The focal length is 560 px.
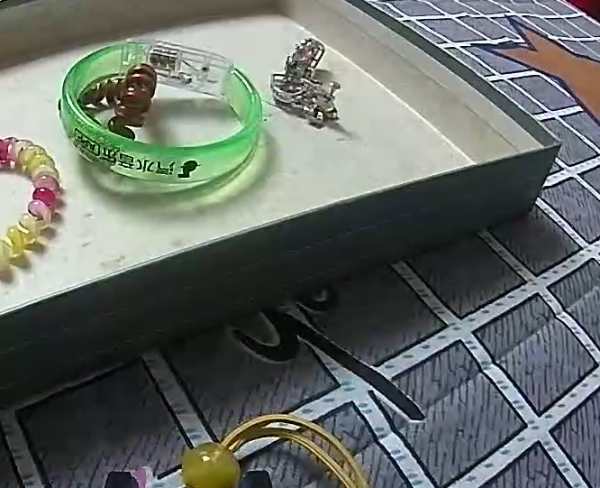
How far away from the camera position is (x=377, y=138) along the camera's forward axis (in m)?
0.23

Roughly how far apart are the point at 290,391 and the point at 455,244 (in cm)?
8.9

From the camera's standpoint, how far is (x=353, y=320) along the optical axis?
0.17 metres

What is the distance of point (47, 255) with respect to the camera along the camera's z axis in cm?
16.1

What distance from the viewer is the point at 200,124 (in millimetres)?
219

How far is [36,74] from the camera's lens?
24.3 centimetres

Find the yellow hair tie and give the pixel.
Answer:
[210,470]

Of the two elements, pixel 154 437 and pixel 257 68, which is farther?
pixel 257 68

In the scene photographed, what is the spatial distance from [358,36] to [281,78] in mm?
63

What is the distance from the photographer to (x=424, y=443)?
14.0 cm

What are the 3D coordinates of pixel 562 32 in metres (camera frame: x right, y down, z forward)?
(0.232, -0.189, 0.422)

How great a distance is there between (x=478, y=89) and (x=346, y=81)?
70 mm

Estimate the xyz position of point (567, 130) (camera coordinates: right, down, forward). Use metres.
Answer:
(0.151, -0.068, 0.284)

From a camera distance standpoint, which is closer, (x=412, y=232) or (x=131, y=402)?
(x=131, y=402)

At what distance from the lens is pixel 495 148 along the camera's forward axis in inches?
8.81

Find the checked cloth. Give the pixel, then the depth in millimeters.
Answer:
(589, 360), 170 millimeters

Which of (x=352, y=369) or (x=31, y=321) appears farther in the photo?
(x=352, y=369)

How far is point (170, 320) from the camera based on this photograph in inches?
5.54

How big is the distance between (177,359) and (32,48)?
0.20 metres
